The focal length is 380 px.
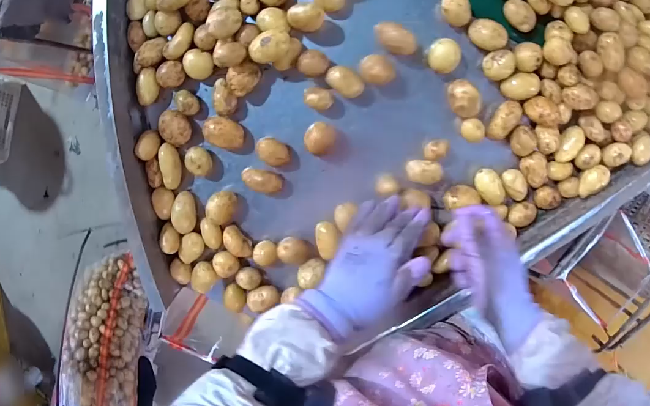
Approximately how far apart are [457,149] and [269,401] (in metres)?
0.407

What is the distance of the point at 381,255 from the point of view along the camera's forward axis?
415mm

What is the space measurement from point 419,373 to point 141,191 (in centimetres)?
43.5

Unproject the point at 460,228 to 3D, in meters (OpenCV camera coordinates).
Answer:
(0.148, 0.026, 0.393)

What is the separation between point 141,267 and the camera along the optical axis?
19.12 inches

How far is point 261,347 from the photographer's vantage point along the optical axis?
1.106ft

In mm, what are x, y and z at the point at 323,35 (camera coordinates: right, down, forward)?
(-11, -222, 465)

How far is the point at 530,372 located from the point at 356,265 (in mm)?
224

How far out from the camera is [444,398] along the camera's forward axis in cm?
26.9

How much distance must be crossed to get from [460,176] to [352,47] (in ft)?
0.786

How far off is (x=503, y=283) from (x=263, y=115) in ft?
1.208

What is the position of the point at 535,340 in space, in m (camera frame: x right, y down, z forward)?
(0.211, 0.138, 0.320)

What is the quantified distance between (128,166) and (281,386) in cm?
34.7

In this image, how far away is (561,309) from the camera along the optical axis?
111.1 cm

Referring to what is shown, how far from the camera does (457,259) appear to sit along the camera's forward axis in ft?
1.319

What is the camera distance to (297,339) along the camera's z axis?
352 millimetres

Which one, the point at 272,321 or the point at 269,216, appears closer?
the point at 272,321

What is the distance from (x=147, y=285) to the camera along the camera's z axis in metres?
0.492

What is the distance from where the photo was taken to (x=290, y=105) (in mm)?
497
